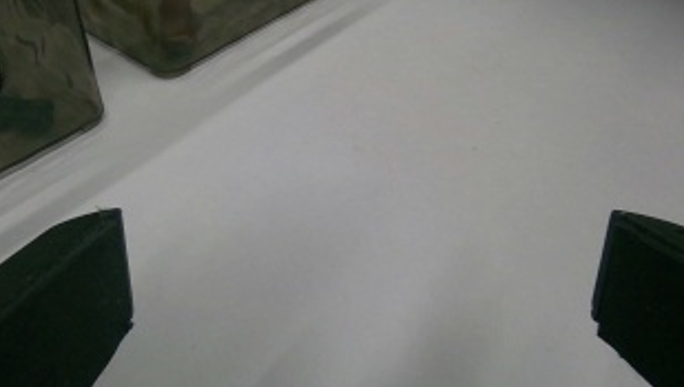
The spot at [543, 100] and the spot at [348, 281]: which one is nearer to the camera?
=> The spot at [348, 281] is closest.
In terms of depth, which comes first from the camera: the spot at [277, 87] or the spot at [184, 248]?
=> That's the spot at [184, 248].
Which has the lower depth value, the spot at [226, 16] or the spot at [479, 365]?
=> The spot at [479, 365].
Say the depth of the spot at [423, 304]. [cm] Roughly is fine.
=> 16 cm from the camera.
